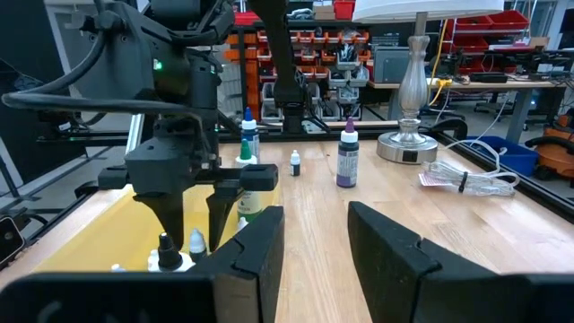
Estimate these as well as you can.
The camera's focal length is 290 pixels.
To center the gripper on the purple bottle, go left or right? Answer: right
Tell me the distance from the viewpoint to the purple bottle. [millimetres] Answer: 458 millimetres
